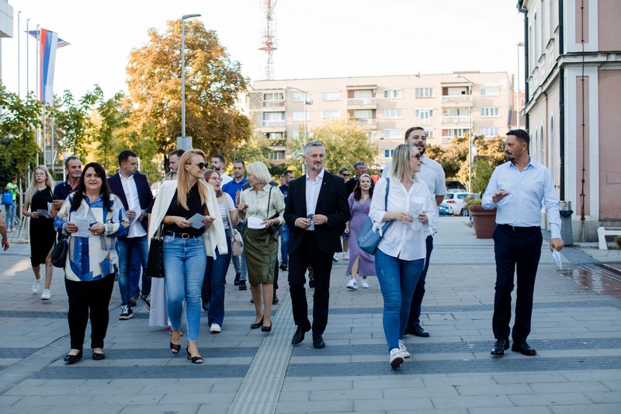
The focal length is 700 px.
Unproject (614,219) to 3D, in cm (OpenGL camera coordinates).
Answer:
(763, -31, -1755)

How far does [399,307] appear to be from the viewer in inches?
229

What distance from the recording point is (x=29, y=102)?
18.1m

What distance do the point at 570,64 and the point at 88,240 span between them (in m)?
14.8

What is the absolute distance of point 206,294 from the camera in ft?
28.7

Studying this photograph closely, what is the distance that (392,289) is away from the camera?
19.1 feet

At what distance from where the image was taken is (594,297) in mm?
8938

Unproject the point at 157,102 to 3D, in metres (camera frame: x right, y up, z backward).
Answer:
(-9.26, 6.33, -42.19)

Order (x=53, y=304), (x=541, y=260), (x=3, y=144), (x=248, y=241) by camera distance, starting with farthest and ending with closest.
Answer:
1. (x=3, y=144)
2. (x=541, y=260)
3. (x=53, y=304)
4. (x=248, y=241)

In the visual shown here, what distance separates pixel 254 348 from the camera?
6.62 m

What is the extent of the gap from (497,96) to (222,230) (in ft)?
250

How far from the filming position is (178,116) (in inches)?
1638

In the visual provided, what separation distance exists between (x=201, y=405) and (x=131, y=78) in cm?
4122

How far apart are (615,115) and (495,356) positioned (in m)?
13.6

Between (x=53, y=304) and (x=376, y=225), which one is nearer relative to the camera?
(x=376, y=225)

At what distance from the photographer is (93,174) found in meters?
6.45

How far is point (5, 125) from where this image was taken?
1783cm

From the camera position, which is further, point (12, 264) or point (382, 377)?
point (12, 264)

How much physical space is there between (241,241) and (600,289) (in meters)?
5.27

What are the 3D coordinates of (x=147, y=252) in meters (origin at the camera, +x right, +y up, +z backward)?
(-2.05, -0.57, -8.78)

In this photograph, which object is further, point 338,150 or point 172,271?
point 338,150

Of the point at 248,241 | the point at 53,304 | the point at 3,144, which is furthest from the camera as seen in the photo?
the point at 3,144

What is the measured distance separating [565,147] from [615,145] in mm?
1190
